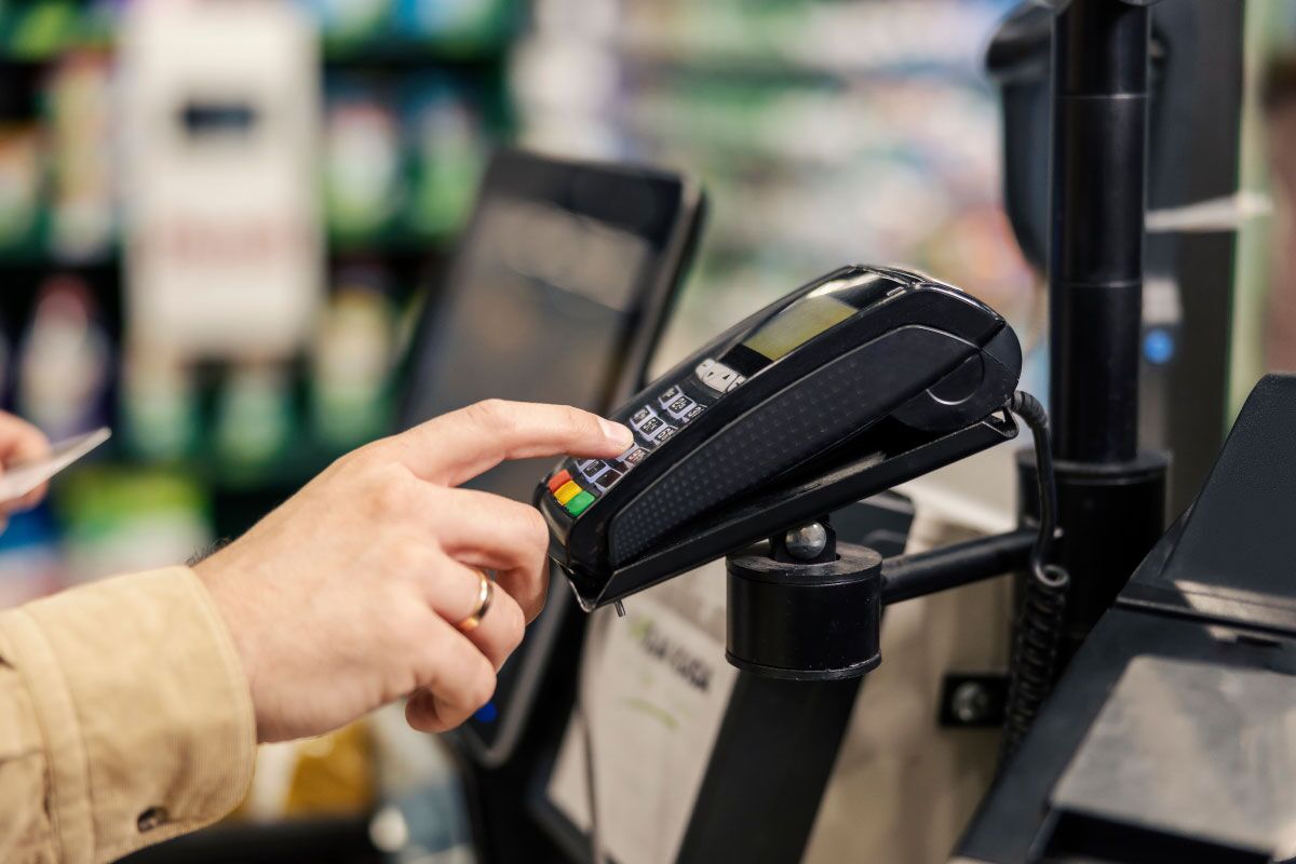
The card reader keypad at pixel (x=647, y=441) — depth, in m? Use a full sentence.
The depth of the card reader keypad at pixel (x=647, y=441) is 0.808 m.
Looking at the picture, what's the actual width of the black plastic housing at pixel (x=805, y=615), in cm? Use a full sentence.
The black plastic housing at pixel (x=805, y=615) has a width of 5.3 cm.
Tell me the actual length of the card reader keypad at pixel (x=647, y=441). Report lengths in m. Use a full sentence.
From one end to the other, the card reader keypad at pixel (x=647, y=441) is roughly 0.076 m.
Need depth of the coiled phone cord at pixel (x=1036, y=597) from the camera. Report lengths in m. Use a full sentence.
Along the camera's viewing axis, the coiled phone cord at pixel (x=1036, y=597) is 0.879 m out.
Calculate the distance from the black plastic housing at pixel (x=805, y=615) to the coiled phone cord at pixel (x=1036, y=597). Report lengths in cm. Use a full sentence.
The Euclidean distance from the black plastic housing at pixel (x=805, y=615) to the coiled phone cord at pixel (x=1036, y=597) measures 12.2 cm.
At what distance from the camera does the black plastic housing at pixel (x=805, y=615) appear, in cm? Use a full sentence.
Seen from the camera, the black plastic housing at pixel (x=805, y=615) lies at a depth of 80.1 cm.
